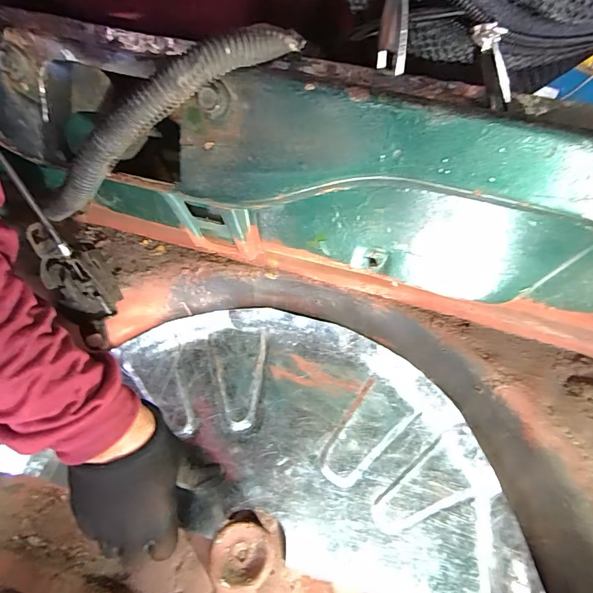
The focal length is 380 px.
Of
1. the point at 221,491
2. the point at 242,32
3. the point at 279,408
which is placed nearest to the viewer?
the point at 242,32

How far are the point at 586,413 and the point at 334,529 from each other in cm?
26.3

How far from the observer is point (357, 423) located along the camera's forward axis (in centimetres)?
42.7

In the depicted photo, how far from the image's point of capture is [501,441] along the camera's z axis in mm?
381

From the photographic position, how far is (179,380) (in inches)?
18.05

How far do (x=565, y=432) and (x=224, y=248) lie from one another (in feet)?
1.162

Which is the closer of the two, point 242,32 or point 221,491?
point 242,32

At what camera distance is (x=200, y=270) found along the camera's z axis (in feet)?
1.413

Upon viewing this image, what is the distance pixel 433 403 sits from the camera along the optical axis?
430mm

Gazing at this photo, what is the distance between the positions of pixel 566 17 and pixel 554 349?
1.061 ft

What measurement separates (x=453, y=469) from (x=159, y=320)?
1.256ft

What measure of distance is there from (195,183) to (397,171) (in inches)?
3.98

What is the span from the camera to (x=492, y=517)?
0.377 metres

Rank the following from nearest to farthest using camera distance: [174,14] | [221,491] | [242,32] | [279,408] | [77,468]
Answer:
[242,32] < [174,14] < [77,468] < [221,491] < [279,408]

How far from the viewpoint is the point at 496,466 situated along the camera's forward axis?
1.296ft

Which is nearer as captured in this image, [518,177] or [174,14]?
[518,177]

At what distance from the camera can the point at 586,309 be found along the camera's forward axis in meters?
0.330

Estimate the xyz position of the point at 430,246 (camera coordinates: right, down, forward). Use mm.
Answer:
(107, -39, 307)

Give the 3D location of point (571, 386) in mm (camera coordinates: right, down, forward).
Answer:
(262, 86, 353)

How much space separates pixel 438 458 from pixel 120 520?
323mm

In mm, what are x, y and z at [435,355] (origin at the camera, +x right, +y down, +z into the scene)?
(151, 65, 409)

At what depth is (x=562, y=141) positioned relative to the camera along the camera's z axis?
157 millimetres

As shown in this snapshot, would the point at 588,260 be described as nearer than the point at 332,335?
Yes
